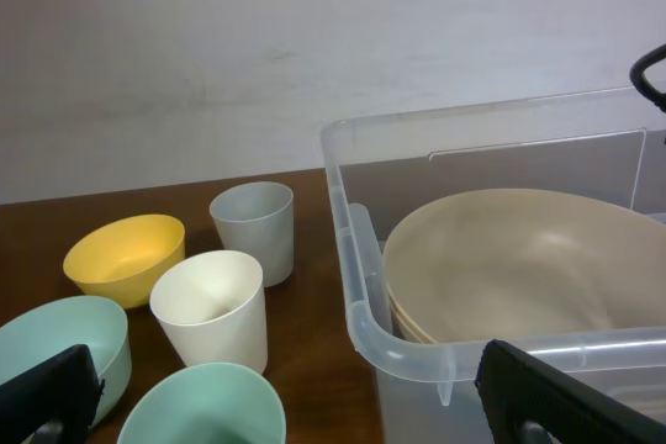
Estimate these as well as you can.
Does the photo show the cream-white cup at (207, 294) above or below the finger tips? above
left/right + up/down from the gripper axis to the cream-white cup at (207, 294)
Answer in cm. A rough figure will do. left: 7 cm and down: 11 cm
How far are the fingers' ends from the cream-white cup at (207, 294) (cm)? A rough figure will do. about 22 cm
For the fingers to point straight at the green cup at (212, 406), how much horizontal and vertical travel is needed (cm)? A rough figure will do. left: 4 cm and down: 11 cm
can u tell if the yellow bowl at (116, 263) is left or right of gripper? left
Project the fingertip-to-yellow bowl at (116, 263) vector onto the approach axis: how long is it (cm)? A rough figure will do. about 31 cm
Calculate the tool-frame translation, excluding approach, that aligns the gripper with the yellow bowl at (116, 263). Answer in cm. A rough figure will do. left: 20 cm and down: 16 cm
